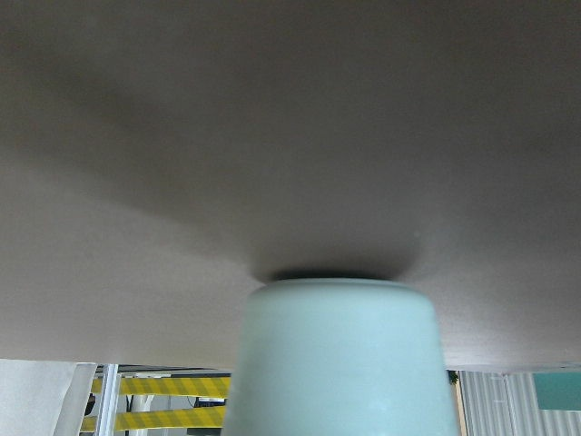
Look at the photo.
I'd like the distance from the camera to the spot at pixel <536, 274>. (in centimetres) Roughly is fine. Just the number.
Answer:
13
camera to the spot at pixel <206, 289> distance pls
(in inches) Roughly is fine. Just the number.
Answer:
6
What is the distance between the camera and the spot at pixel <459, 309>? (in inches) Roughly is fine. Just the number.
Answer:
7
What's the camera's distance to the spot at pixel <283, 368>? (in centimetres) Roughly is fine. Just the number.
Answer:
10
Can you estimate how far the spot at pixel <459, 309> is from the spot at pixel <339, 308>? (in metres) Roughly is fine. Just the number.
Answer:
0.10
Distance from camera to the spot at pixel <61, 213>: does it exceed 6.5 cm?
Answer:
yes
